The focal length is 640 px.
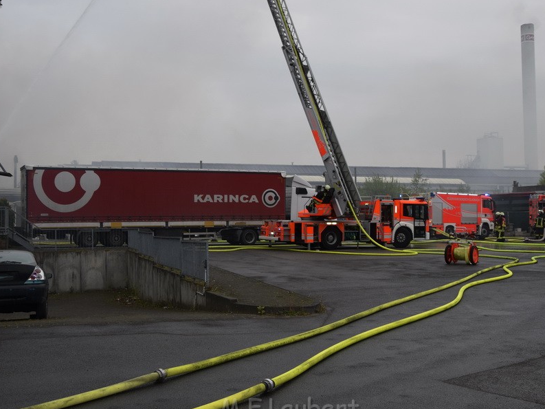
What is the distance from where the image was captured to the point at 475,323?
30.9ft

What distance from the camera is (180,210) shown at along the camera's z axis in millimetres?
32333

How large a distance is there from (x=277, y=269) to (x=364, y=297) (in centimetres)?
672

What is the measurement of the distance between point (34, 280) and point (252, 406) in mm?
7650

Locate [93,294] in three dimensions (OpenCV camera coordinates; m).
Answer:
(-6.02, 3.02, 21.60)

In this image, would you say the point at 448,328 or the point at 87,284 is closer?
the point at 448,328

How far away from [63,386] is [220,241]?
32.4 metres

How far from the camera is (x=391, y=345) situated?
7.83 metres

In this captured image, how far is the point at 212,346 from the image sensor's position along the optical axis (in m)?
7.71

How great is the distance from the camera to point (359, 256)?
2471cm

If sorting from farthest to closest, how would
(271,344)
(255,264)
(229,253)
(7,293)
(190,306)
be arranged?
(229,253)
(255,264)
(190,306)
(7,293)
(271,344)

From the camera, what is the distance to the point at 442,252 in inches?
1017

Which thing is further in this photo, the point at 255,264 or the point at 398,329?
the point at 255,264

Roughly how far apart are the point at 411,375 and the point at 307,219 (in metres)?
22.4

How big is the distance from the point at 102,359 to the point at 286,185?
92.9 ft

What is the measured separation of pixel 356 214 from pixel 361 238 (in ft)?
3.74

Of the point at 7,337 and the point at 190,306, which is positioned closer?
the point at 7,337

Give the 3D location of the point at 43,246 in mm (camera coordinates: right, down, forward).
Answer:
(-9271, 1696, 26085)

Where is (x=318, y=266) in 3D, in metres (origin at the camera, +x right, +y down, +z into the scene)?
(1.46, 1.96, 20.22)

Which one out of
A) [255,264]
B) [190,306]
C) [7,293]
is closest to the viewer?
[7,293]

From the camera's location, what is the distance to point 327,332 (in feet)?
28.6

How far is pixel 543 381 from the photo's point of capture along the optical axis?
5.98 meters

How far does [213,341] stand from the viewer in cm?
805
